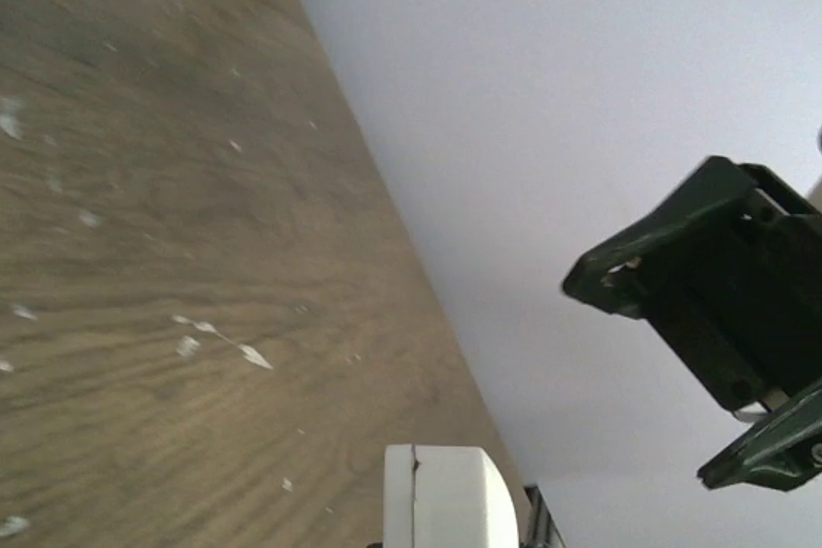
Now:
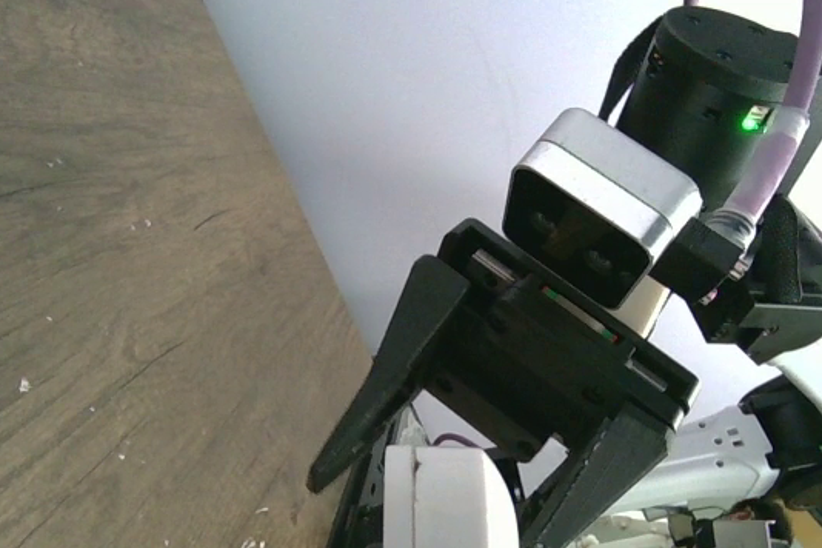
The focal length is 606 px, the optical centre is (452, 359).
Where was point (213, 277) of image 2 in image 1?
[402, 404]
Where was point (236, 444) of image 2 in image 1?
out of view
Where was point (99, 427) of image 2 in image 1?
[333, 526]
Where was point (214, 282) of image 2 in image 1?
[403, 408]
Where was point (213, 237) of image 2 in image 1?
[400, 370]
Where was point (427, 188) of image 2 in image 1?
[572, 325]
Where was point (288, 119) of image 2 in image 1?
[447, 271]
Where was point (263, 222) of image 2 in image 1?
[434, 358]
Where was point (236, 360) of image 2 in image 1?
hidden
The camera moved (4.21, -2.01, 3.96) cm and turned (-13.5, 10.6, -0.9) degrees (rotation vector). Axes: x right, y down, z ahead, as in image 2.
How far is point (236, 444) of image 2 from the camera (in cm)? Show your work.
Same point in image 1: out of view, so can't triangulate
Estimated depth: about 39.4 cm
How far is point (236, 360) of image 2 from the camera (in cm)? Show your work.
Same point in image 1: hidden, so can't triangulate
Estimated depth: about 42.7 cm
